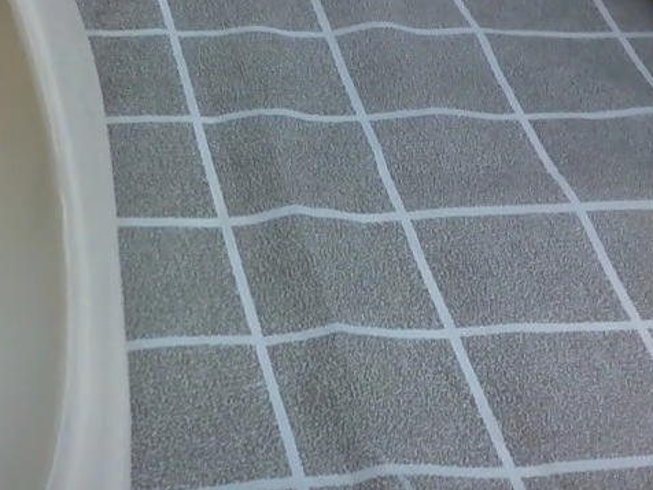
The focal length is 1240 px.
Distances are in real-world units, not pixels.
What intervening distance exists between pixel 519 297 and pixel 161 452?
0.351 ft

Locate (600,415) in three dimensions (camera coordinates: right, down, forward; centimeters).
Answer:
(6.3, 4.0, 29.8)

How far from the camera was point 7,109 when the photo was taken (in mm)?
277

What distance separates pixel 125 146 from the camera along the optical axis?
0.328m

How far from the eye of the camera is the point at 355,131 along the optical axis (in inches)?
13.97

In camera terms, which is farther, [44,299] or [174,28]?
[174,28]

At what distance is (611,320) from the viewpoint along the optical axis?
0.322 meters

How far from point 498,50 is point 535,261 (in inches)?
3.68

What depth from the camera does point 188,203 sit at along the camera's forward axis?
31.7cm

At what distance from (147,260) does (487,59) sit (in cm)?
14.5

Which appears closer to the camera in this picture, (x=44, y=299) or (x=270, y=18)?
(x=44, y=299)

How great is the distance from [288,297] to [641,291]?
0.094 m

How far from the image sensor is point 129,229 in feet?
1.003

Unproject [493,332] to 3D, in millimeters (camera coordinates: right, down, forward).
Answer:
(40, 22, 309)

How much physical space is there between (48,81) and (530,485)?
0.136 meters

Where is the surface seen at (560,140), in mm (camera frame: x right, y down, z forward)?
(67, -30, 371)

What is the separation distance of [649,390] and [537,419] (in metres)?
0.032

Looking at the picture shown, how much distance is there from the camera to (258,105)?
0.353 m

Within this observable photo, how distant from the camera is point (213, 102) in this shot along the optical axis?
350 millimetres

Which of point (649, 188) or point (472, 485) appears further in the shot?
point (649, 188)

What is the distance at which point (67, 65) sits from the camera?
0.263 meters
